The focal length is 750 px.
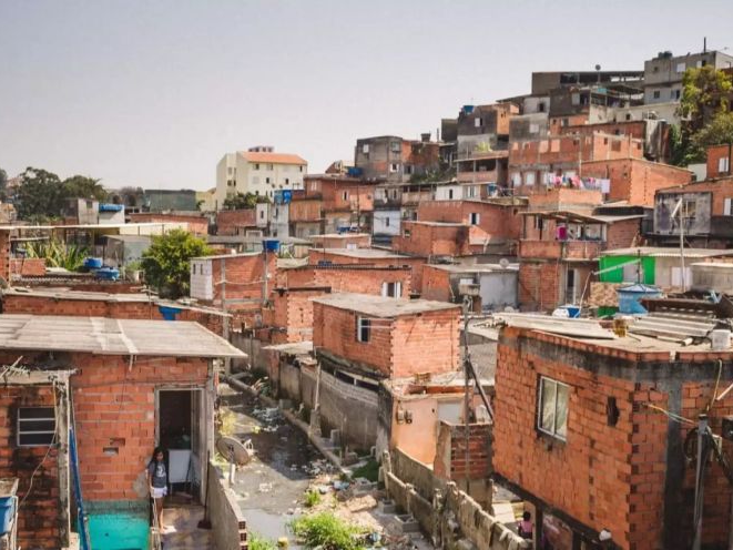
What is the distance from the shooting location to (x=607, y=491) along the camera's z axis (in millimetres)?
8942

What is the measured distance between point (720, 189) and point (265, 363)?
21.5 meters

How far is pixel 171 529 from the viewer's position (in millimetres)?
11201

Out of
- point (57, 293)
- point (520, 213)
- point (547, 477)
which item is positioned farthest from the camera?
point (520, 213)

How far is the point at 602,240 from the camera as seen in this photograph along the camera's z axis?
1358 inches

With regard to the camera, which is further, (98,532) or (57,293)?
(57,293)

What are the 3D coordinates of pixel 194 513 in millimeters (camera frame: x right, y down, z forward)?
(-2688, 3735, 11683)

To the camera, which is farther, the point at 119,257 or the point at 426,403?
the point at 119,257

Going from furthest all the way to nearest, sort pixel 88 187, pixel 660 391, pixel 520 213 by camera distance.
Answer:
pixel 88 187 → pixel 520 213 → pixel 660 391

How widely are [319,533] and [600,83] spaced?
6016cm

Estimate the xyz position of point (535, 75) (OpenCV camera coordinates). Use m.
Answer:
(15.86, -18.74, 71.02)

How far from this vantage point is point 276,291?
2951 cm

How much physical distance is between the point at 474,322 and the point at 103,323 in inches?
596

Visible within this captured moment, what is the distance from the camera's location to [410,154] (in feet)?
221

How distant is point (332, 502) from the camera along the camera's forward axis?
17050 mm

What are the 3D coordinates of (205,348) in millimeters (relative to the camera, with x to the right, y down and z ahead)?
(-2424, 1111, 11266)

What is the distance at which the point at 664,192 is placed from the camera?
1414 inches

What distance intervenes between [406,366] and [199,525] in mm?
9678

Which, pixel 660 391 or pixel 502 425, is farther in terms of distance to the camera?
pixel 502 425

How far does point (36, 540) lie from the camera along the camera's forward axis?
9.15m

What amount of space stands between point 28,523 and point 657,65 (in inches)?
2502

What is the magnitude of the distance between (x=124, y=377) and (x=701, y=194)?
30895 mm

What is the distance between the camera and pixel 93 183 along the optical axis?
7124 cm
